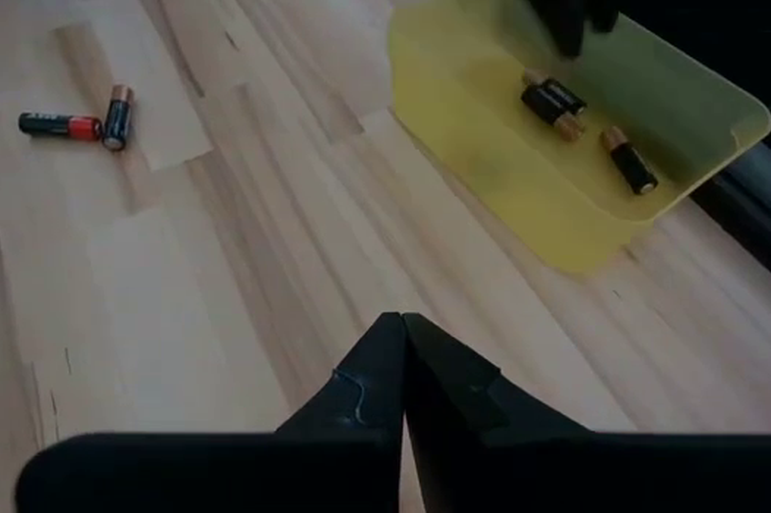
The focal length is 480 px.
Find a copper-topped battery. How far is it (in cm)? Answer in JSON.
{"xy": [631, 163], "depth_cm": 29.5}
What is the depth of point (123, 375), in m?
0.23
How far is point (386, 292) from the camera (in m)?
0.26
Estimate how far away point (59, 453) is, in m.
0.03
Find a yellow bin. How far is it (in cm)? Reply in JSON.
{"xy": [468, 38], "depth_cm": 33.6}
